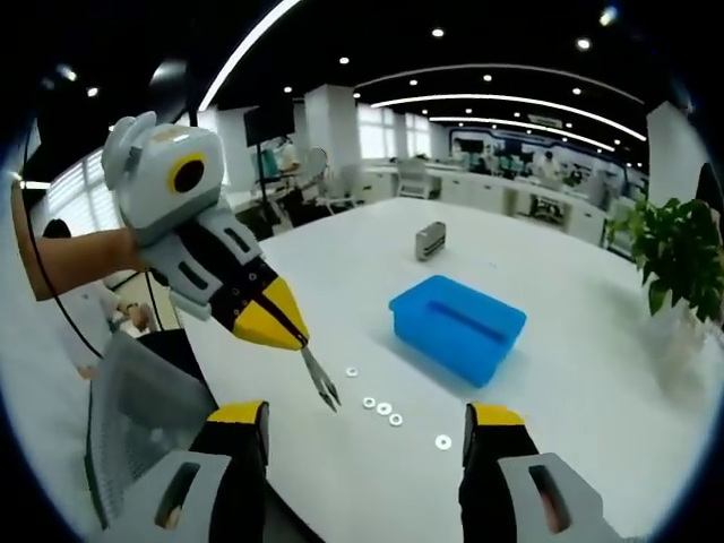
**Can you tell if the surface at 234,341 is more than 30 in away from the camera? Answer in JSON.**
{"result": false}

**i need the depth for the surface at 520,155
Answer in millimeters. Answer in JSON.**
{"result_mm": 3804}

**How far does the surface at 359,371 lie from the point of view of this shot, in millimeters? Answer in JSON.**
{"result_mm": 295}

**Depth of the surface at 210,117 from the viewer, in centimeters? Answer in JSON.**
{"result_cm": 271.7}

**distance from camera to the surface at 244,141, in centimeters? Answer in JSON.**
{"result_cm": 339.6}

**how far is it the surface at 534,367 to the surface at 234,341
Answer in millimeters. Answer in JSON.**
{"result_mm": 465}

